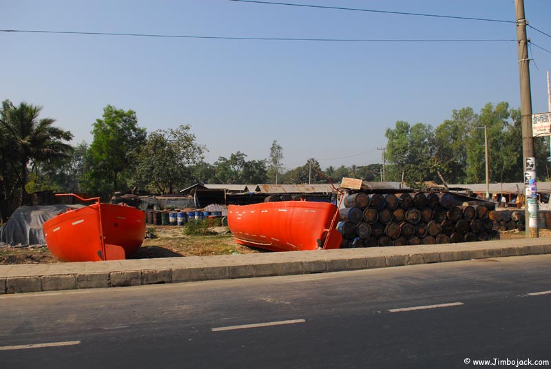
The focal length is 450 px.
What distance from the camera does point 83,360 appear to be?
4301 mm

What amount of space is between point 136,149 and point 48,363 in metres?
50.5

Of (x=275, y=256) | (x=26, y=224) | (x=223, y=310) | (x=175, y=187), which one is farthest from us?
(x=175, y=187)

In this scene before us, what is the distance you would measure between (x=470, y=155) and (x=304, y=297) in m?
76.9

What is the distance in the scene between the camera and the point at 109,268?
334 inches

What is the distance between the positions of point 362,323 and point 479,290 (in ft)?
10.0

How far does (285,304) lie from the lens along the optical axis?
6609 millimetres

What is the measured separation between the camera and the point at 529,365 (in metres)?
4.18

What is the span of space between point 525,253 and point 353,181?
5.87 m

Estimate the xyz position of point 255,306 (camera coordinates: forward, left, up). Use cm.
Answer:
(654, 29, -177)

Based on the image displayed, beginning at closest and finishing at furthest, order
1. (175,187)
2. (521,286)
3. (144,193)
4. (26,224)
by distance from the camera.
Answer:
(521,286)
(26,224)
(144,193)
(175,187)

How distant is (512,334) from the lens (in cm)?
506

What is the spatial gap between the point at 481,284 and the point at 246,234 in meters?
8.36

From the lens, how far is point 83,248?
1076cm

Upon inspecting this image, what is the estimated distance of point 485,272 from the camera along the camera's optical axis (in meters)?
9.48

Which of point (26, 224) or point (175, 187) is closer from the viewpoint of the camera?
point (26, 224)

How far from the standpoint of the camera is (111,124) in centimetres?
5438

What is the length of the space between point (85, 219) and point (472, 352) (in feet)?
29.9

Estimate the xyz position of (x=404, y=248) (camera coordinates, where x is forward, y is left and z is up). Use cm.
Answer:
(1189, -343, -171)

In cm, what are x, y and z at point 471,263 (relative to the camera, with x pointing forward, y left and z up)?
(1094, -478, -193)

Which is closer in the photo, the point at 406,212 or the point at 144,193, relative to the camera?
the point at 406,212

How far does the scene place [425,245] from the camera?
1277 cm

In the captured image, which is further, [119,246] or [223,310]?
[119,246]
